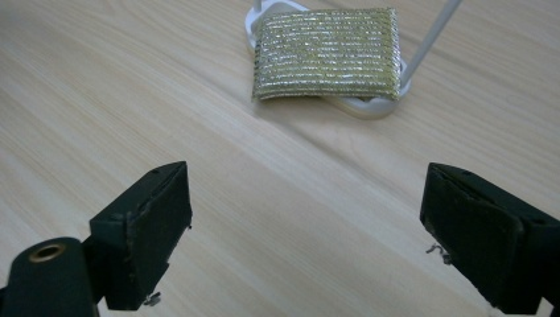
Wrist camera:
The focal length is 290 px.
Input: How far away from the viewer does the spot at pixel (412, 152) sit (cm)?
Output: Roughly 25.1 cm from the viewpoint.
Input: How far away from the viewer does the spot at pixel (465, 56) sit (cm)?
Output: Roughly 30.2 cm from the viewpoint.
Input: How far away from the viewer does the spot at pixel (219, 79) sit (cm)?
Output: Roughly 28.2 cm from the viewpoint.
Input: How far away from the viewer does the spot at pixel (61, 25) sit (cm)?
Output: Roughly 31.5 cm from the viewpoint.
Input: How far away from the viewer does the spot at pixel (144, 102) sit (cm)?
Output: Roughly 27.1 cm from the viewpoint.
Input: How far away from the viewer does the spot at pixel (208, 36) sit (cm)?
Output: Roughly 30.7 cm from the viewpoint.
